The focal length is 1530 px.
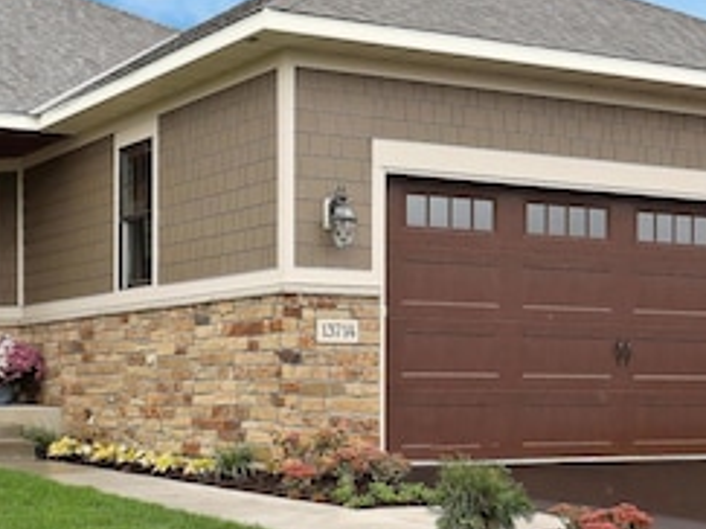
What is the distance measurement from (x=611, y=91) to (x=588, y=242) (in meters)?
1.40

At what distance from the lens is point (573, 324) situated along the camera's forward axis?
45.5 feet

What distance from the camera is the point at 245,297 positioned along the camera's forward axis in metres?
12.6

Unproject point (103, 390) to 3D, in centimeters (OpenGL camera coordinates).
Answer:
(-247, -125, -1503)

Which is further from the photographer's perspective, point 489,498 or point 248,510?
point 248,510

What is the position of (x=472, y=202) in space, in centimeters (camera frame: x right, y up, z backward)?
(102, 54, -1335)

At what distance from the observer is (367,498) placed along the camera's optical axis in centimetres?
1021

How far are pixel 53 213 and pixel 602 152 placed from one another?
6046 millimetres

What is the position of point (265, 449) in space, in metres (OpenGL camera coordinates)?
(-0.70, -1.47, -12.22)

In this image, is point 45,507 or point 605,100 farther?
point 605,100

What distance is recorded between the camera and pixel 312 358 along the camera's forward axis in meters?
12.2

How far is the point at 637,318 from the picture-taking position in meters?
14.3

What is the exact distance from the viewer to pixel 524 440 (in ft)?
44.4

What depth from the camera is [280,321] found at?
1216cm

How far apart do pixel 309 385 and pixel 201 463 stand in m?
1.13

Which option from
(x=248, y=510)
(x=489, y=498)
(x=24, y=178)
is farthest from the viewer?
(x=24, y=178)

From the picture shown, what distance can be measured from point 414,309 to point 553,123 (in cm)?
225

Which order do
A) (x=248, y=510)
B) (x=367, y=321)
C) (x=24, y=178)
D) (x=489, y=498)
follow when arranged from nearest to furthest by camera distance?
1. (x=489, y=498)
2. (x=248, y=510)
3. (x=367, y=321)
4. (x=24, y=178)

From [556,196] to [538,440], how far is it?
2.17m

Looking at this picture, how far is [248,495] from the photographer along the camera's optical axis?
1085 cm

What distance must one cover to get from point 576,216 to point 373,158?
234cm

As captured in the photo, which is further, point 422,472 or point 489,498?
point 422,472

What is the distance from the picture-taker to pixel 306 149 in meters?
12.2
